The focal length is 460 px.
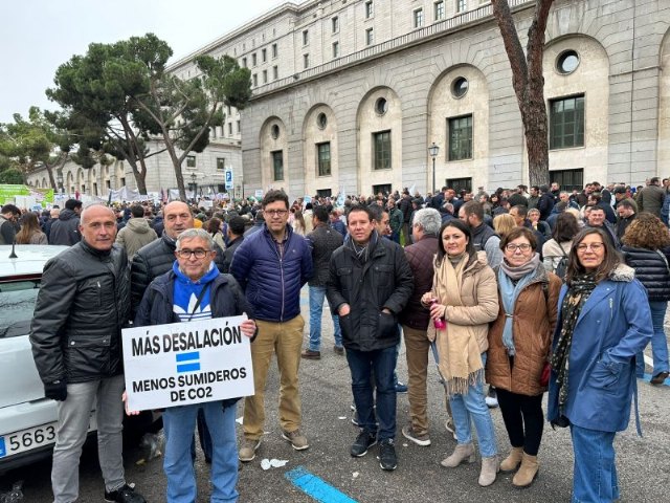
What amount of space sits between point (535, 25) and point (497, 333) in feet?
40.6

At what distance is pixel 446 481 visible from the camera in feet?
10.7

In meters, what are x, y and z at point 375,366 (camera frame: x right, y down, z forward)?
(0.32, 0.91, 3.65)

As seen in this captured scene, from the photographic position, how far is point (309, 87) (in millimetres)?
36094

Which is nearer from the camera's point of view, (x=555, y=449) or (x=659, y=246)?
(x=555, y=449)

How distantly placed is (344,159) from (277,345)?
3119 centimetres

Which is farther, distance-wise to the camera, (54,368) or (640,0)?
(640,0)

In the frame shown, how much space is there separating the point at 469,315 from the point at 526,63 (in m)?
12.2

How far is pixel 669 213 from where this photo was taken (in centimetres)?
1064

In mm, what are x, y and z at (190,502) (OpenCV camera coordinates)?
(-896, 1550, 2844)

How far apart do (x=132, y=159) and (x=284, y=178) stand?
1204 centimetres

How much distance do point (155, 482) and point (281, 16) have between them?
204ft

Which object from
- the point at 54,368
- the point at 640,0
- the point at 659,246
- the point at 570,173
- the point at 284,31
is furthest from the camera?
the point at 284,31

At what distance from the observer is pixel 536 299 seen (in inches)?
121

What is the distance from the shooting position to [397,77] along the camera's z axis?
30297mm

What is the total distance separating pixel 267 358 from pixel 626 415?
251 centimetres

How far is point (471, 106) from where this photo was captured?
26938 mm

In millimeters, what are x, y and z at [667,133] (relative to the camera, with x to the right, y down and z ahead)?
(15096, -5349, 20891)

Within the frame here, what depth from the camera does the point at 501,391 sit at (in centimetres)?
328

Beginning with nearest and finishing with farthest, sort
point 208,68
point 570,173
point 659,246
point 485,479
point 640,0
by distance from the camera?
point 485,479
point 659,246
point 640,0
point 570,173
point 208,68

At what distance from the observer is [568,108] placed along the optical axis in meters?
24.0

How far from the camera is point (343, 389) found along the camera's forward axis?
16.3 feet
